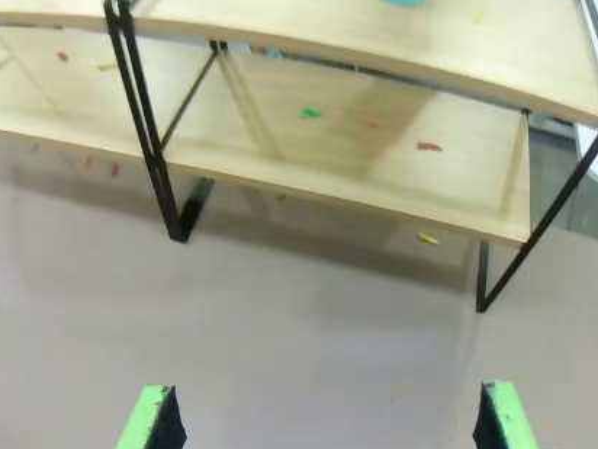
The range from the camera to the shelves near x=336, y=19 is 397 millimetres.
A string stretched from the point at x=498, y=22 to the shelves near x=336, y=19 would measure 145 millimetres.
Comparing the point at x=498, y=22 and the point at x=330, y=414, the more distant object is the point at x=330, y=414.
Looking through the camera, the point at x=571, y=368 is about 591 millimetres away.
